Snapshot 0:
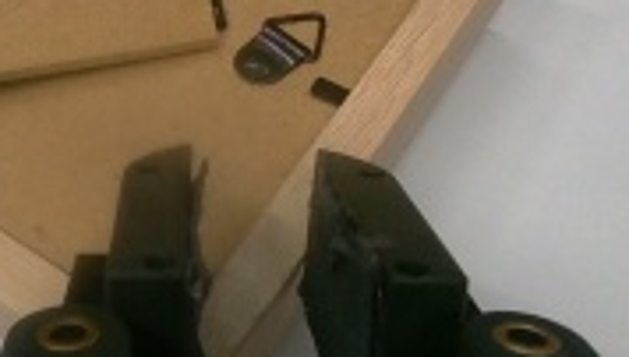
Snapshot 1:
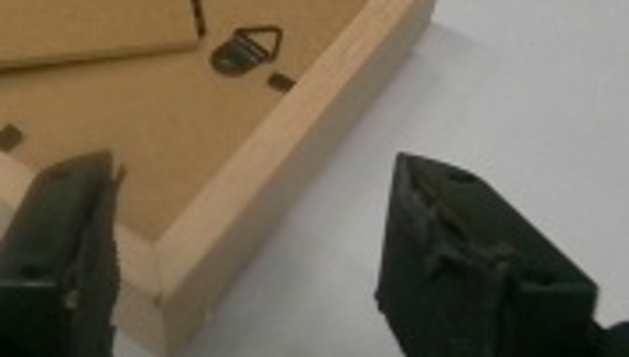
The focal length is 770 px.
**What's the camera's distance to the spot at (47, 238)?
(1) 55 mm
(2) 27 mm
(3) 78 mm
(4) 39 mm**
(3) 78 mm

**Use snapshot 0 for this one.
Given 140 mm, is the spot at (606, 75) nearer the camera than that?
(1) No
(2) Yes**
(1) No

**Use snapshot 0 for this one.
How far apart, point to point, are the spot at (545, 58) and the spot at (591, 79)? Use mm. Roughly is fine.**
10 mm.

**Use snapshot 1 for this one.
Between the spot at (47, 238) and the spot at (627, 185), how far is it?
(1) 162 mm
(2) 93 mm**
(1) 162 mm

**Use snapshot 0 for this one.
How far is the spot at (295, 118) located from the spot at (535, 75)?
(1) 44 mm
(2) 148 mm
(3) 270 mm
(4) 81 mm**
(4) 81 mm

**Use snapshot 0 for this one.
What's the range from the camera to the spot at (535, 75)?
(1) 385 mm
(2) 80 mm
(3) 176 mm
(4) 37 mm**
(3) 176 mm

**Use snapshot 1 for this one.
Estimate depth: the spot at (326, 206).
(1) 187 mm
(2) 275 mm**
(1) 187 mm

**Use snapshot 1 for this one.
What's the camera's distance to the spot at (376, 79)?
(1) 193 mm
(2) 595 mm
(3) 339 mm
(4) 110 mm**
(1) 193 mm

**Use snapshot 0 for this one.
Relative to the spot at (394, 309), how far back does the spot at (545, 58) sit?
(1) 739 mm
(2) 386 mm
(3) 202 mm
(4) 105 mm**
(4) 105 mm

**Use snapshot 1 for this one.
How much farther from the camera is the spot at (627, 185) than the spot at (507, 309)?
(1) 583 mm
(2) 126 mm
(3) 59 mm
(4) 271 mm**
(2) 126 mm

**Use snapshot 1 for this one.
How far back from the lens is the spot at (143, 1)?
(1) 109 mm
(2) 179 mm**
(2) 179 mm

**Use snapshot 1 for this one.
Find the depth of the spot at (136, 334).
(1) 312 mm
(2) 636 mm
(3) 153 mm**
(3) 153 mm

